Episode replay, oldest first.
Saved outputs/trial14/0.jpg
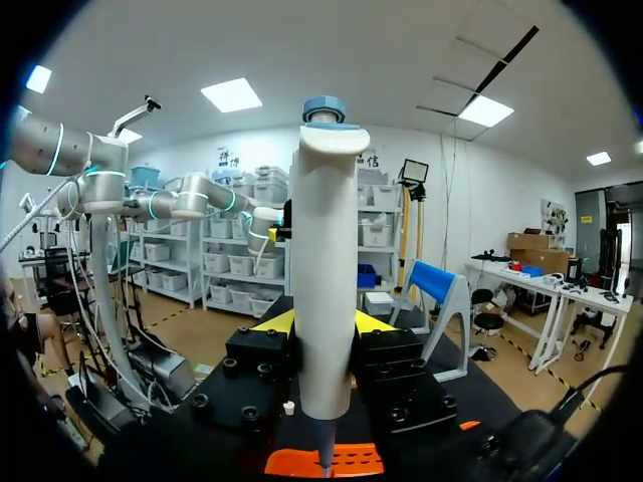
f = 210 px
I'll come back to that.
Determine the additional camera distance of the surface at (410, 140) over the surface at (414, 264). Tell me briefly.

2.00 m.

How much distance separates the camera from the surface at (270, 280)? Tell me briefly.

Looks like 2.23 m.

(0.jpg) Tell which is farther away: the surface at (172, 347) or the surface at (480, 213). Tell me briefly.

Farther: the surface at (480, 213)

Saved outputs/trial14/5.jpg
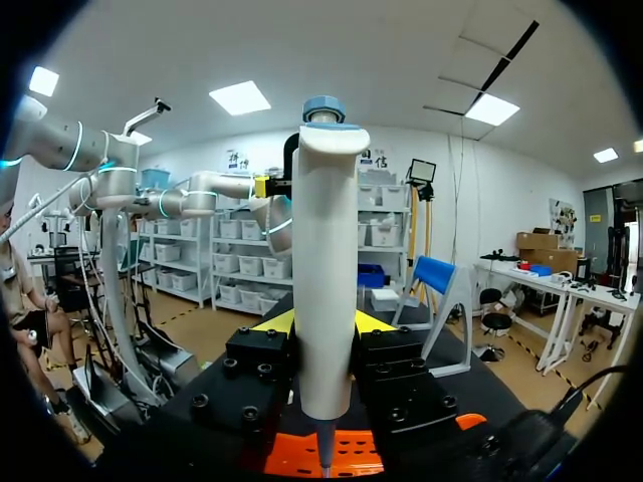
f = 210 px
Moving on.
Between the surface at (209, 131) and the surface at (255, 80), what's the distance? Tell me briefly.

The distance is about 1.52 m.

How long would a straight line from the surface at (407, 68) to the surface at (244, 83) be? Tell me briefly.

I'd say 1.64 m.

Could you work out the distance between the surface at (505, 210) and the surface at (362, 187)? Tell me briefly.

I get 2.45 m.

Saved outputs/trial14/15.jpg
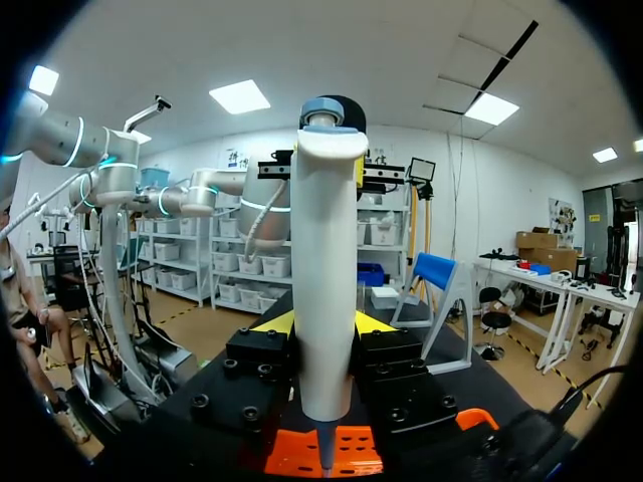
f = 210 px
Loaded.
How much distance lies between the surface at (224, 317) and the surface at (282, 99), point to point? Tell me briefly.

2.71 m

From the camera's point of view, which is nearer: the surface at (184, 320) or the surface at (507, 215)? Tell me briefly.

Going with the surface at (184, 320).

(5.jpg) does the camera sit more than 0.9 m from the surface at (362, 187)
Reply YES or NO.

YES

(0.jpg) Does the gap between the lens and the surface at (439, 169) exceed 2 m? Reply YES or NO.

YES

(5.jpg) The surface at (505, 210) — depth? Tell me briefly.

It's roughly 2.42 m from the lens.

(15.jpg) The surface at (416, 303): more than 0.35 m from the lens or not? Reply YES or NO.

YES

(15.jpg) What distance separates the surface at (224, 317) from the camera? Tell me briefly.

Somewhere near 2.20 m.

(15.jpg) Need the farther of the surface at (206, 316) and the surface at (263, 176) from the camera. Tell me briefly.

The surface at (206, 316), I'd say.

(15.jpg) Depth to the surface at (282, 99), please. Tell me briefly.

About 2.14 m.

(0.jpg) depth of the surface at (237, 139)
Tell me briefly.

It's about 2.83 m away.

